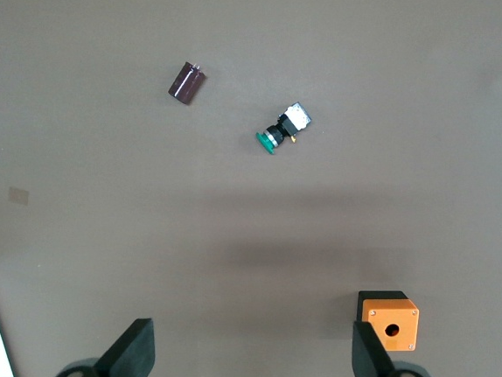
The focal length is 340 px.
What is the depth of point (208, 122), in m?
0.506
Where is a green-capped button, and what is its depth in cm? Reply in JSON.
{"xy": [282, 131], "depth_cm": 49.2}
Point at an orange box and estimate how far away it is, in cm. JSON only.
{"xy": [390, 322], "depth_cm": 51.3}
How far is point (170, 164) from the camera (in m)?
0.517
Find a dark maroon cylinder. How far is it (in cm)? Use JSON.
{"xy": [187, 81], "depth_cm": 47.3}
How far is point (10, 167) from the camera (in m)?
0.513
